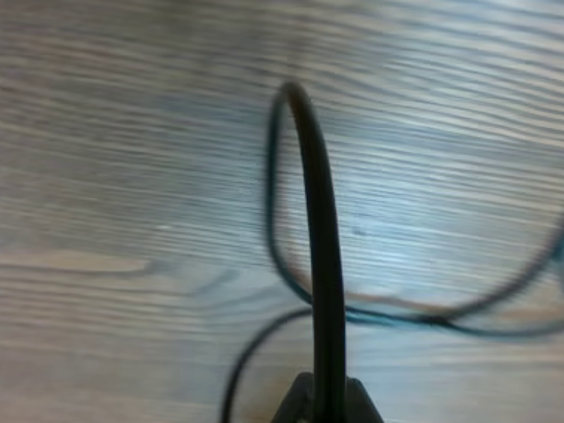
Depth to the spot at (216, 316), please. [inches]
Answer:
about 10.8 inches
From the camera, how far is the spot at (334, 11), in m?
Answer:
about 0.180 meters
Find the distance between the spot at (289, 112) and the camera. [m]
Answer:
about 0.204 meters
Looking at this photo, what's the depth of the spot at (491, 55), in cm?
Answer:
about 18.2 centimeters
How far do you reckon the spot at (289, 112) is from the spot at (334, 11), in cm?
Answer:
about 4.4 centimeters
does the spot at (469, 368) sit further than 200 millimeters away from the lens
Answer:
yep
